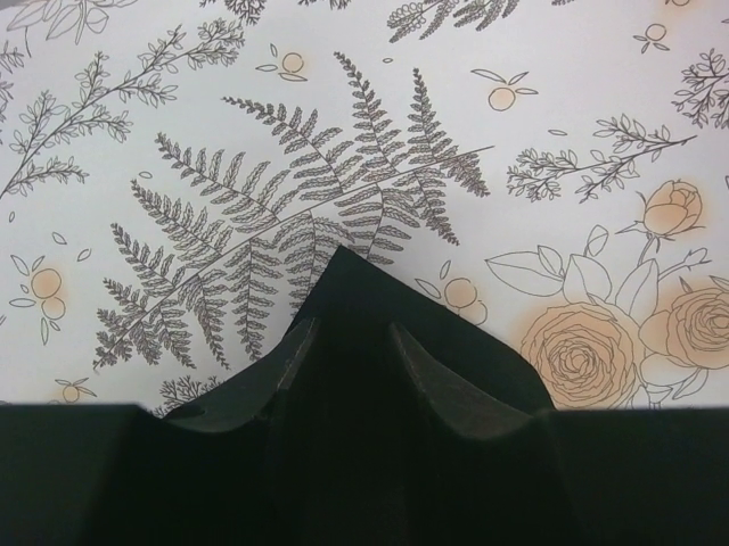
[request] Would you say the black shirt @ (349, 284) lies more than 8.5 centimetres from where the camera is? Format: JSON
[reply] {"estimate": true}
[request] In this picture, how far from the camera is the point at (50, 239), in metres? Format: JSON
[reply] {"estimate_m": 0.169}
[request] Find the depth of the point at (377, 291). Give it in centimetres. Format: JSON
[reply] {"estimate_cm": 15.1}
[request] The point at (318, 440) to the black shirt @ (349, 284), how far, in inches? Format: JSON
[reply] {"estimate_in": 2.2}
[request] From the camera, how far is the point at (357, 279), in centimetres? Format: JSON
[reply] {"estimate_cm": 15.3}
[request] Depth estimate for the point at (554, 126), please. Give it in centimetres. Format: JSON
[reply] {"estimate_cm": 14.6}
